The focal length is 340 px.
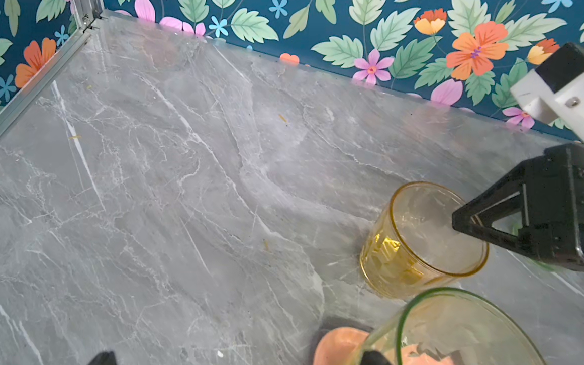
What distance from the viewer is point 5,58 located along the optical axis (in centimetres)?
40.6

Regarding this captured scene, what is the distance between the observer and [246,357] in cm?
29.2

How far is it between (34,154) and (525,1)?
625mm

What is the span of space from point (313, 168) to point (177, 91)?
20.9 cm

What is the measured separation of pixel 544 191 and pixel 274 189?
0.238 meters

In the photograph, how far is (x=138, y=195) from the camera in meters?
0.347

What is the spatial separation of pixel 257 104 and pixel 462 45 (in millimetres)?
307

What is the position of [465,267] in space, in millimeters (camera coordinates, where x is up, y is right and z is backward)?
(-64, 136, -298)

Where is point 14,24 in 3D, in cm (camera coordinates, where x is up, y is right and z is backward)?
(20.2, -37.9, -40.6)

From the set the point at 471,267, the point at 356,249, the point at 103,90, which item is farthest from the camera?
the point at 103,90

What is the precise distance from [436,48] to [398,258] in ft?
1.173

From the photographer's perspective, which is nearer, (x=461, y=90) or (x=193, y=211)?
(x=193, y=211)

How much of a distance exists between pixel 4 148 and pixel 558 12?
692 mm

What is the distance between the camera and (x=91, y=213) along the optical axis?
0.323m

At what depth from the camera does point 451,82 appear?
569 mm

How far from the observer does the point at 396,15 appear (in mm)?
503

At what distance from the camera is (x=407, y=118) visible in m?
0.525

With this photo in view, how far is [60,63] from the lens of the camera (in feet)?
1.391

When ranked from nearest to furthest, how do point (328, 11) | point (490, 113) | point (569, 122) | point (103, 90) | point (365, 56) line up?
point (569, 122) < point (103, 90) < point (328, 11) < point (365, 56) < point (490, 113)

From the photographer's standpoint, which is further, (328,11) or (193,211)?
(328,11)

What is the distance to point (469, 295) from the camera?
212mm

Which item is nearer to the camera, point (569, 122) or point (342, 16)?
point (569, 122)

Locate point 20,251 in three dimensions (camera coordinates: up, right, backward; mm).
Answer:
(-61, -256, -284)
